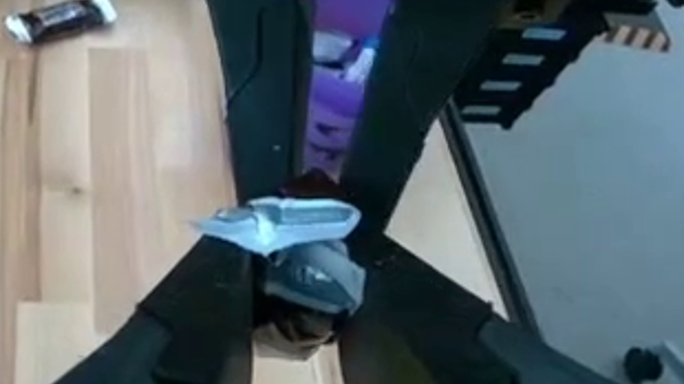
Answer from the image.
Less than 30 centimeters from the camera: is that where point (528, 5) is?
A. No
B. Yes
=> B.
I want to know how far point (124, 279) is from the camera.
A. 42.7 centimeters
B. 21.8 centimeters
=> A.
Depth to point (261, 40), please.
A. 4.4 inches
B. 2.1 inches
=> A.
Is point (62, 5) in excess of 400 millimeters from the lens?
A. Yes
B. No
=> A.
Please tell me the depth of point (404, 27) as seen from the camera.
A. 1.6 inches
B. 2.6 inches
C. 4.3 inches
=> C.
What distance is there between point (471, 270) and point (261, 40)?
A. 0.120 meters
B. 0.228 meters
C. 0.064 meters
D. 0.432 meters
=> D.
